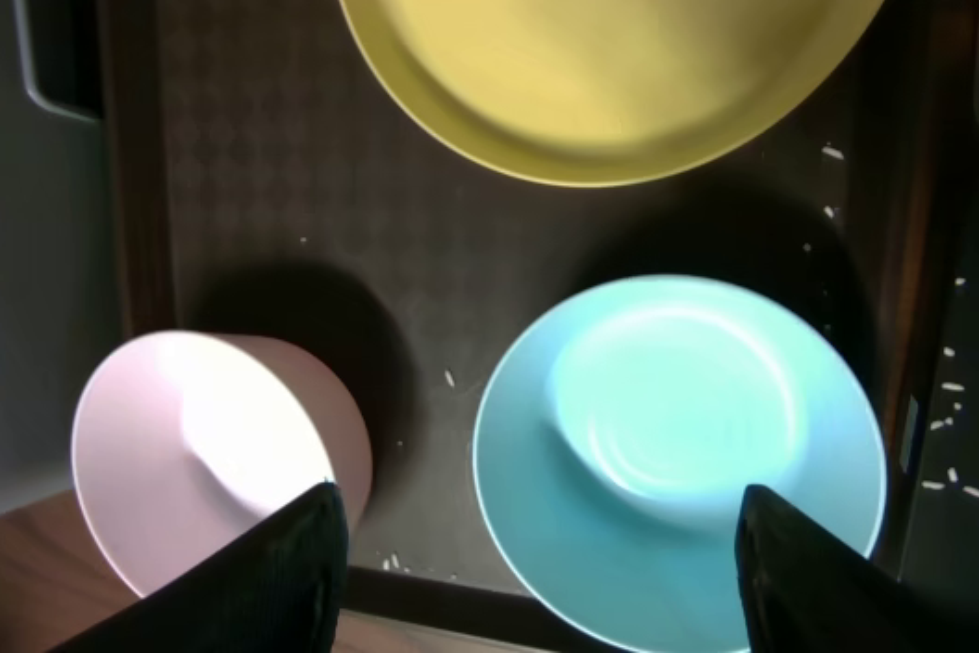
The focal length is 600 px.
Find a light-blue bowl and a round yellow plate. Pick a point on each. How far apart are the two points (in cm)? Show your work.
Light-blue bowl: pixel (673, 396), depth: about 21.8 cm
Round yellow plate: pixel (590, 86), depth: about 20.9 cm
Gap across the image: about 11.3 cm
Depth gap = 21.8 - 20.9 = 0.9 cm
Distance = sqrt(gap across the image^2 + depth gap^2) = sqrt(11.3^2 + 0.9^2) = 11.3 cm
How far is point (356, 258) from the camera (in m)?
0.242
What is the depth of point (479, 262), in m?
0.230
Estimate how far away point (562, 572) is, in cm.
20.2
